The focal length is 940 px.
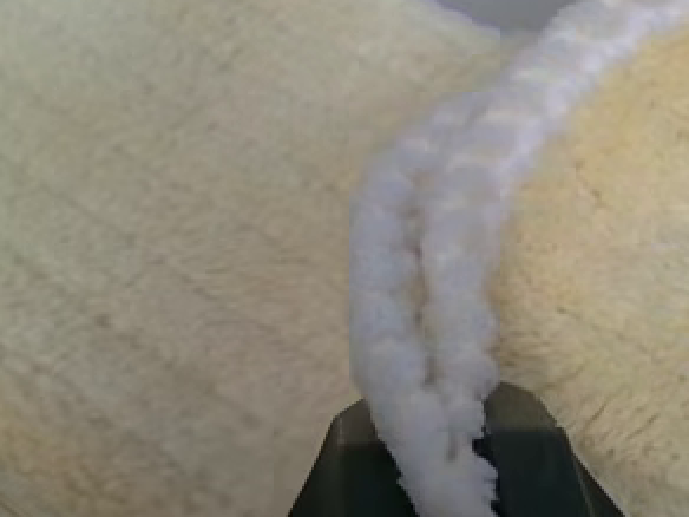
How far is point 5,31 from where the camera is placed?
14.0cm

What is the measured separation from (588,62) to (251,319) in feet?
0.15

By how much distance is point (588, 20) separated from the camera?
10.2cm

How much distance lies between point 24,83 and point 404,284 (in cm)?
7.2

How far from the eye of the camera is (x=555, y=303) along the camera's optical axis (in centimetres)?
9.5

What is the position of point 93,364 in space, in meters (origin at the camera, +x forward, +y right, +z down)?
(0.104, -0.028, 0.012)

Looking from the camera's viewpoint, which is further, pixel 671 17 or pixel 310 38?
pixel 310 38

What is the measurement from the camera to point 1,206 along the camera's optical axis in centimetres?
11.8

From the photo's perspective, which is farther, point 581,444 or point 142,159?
point 142,159

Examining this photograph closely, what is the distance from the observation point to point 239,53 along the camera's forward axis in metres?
0.14

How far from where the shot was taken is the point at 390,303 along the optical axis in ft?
0.28

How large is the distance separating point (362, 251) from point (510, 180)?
0.056ft

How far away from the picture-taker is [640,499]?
0.09 metres

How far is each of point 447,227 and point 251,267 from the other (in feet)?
0.09

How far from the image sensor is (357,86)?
13.4 cm

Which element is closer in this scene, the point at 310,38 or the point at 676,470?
the point at 676,470

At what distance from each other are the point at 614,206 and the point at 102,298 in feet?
0.19

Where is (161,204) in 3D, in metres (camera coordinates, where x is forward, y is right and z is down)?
(0.120, -0.023, -0.007)

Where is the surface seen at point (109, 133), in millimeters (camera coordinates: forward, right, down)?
(128, -32, -17)

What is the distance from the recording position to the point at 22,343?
0.11 meters

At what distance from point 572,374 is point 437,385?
0.070 feet
